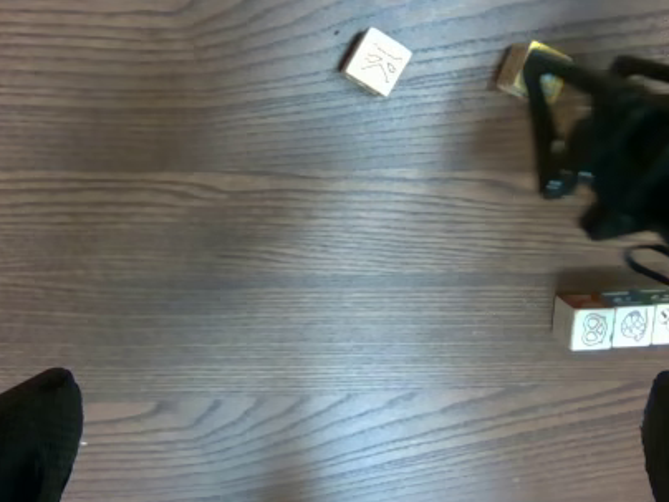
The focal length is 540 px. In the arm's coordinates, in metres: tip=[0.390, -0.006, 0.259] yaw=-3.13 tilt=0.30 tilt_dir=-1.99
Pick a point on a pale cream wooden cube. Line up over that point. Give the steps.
Pale cream wooden cube: pixel (380, 58)
Spot straight below the gripper: (302, 186)
Gap right in the image: about 0.045 m
Gap up in the image: about 0.079 m
Image right, in the arm's axes = (cos(yaw), sin(yaw)) = (cos(-3.13), sin(-3.13)) = (-1.000, -0.012)
Image up, in the arm's axes = (-sin(yaw), cos(yaw)) = (0.012, -1.000)
Move = gap right * image right + gap up * image up = 0.045 * (-1.000, -0.012) + 0.079 * (0.012, -1.000) = (-0.044, -0.080) m
Goal = tip + move = (0.390, -0.006) + (-0.044, -0.080) = (0.346, -0.086) m
Length of the move = sqrt((-0.044)^2 + (-0.080)^2) = 0.091 m
Already lined up (within 0.02 m)? 0.091 >= 0.02, so no
